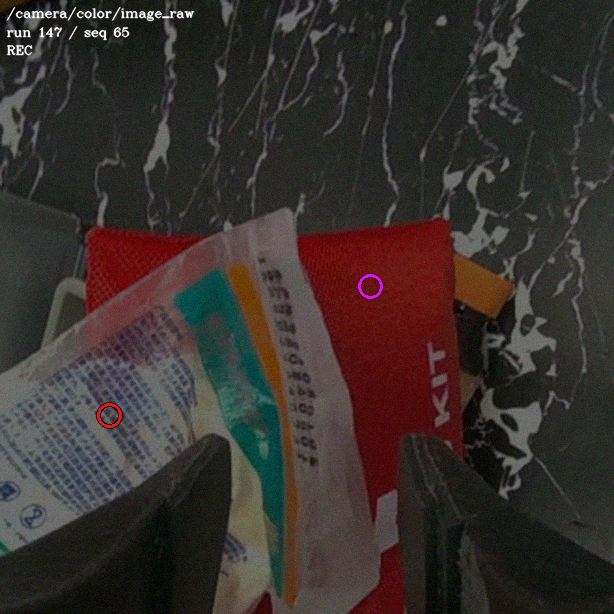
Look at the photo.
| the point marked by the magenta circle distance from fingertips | 0.073 metres |
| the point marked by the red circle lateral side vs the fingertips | left |
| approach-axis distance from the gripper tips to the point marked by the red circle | 0.011 metres |
